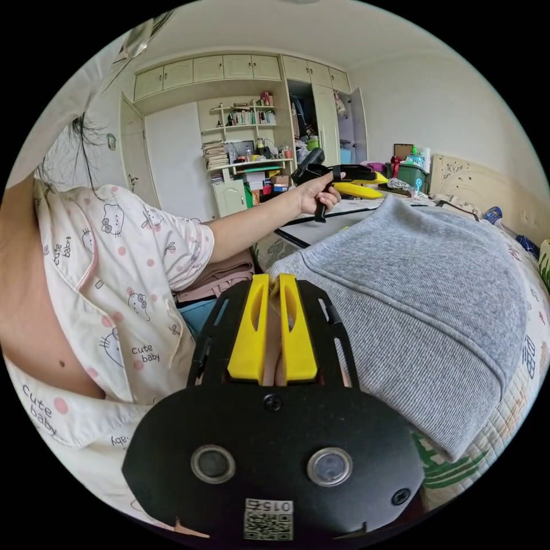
* **range the spot at pixel x=189, y=172 to the spot at pixel x=344, y=160 (meters):** 3.11
* **extra camera distance the spot at pixel x=401, y=175 compared to the spot at pixel x=326, y=200 (meters):** 1.24
* **the spot at pixel x=265, y=140 distance to camera (meters):** 2.44
* **the spot at pixel x=220, y=182-the spot at pixel x=270, y=195 closer to camera:** spot at pixel x=220, y=182
* **the spot at pixel x=344, y=160 distance to camera (meters):** 2.66
* **range to the spot at pixel x=189, y=172 (meters):** 2.42
